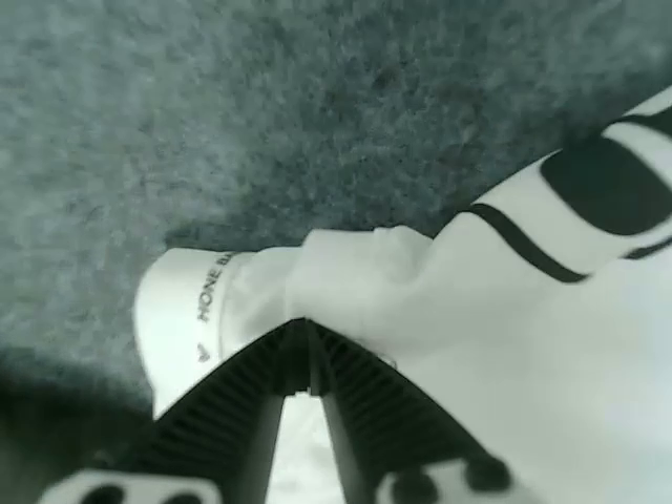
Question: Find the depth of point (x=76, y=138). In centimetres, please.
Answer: 14.1 centimetres

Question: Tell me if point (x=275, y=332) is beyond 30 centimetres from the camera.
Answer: No

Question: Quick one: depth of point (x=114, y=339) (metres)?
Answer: 0.155 metres

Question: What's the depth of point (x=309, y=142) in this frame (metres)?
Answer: 0.140 metres

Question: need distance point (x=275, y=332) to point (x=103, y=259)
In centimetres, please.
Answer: 6.6 centimetres

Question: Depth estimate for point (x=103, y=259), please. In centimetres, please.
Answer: 14.9 centimetres

